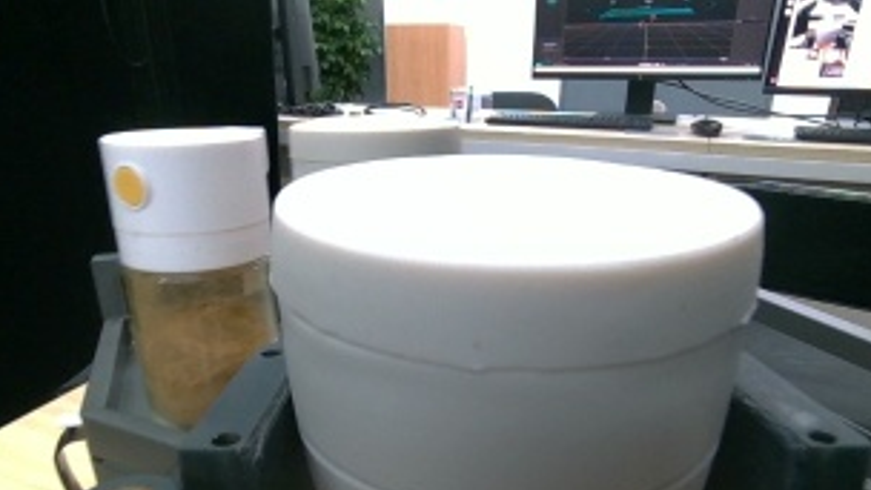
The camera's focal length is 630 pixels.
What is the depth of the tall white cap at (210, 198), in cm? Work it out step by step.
Actual size ≈ 5.7 cm
Edges: (109, 203), (267, 196)
Size in the image = √((267 − 109)² + (203 − 196)²) = 158 px
Depth = focal length × actual size ÷ size in the image = 630 × 5.7 ÷ 158 = 22.7 cm
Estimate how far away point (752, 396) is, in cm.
8.1
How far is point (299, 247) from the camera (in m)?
0.07
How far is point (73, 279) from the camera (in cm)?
156.7
